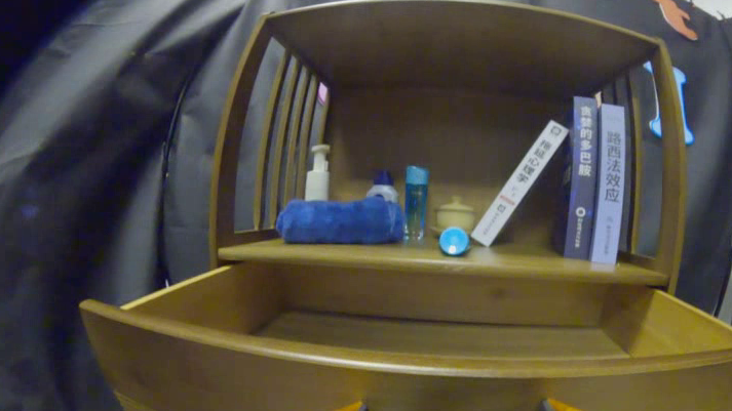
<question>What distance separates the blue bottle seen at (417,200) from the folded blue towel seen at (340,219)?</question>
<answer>Approximately 0.192 m.</answer>
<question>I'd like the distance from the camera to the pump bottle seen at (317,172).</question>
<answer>Approximately 0.609 m.</answer>
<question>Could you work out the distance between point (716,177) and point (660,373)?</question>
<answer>Approximately 0.923 m.</answer>
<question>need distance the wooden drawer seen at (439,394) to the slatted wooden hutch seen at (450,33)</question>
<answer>Approximately 0.519 m.</answer>
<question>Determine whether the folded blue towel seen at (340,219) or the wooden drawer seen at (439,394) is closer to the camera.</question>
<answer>The wooden drawer.</answer>
